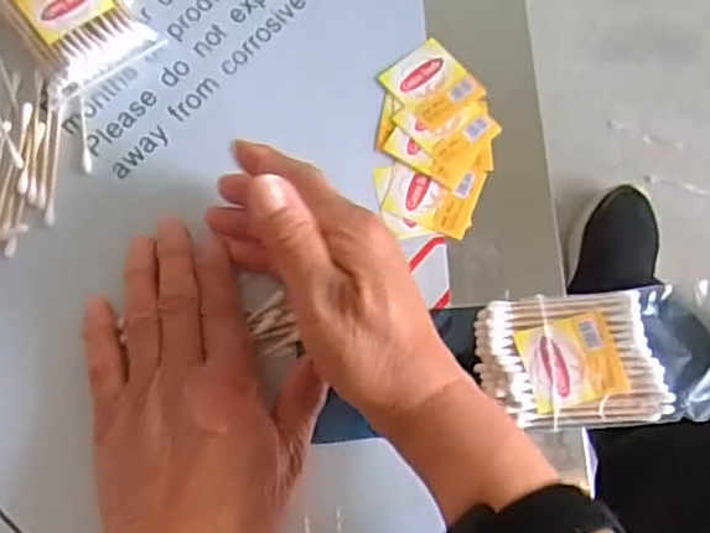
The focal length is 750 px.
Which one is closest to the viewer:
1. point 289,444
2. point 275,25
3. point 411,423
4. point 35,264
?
point 411,423

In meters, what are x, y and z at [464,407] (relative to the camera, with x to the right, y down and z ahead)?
(0.041, 0.053, 0.282)

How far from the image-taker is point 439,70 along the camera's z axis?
401 mm

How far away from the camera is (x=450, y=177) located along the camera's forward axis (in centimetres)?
38.6

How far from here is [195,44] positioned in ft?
1.328

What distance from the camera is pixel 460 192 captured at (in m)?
0.385

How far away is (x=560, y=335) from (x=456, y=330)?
49 millimetres

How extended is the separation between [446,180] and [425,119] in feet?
0.114

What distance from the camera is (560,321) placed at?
0.354 meters

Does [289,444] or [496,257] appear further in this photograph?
[496,257]

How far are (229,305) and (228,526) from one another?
0.323ft

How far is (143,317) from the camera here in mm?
343

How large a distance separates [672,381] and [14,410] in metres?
0.306

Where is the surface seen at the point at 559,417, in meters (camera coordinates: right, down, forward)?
(0.094, 0.070, 0.347)

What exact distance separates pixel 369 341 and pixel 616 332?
134 mm

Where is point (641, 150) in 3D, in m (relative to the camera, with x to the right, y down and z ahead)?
(0.341, -0.138, 0.895)

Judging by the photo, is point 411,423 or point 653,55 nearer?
point 411,423

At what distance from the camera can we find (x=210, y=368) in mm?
327

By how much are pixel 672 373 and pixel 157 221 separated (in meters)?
0.256

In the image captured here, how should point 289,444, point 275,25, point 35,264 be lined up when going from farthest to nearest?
point 275,25 → point 35,264 → point 289,444

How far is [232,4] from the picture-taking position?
412 mm

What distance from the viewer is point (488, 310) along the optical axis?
36.1 cm

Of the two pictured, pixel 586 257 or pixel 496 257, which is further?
pixel 586 257
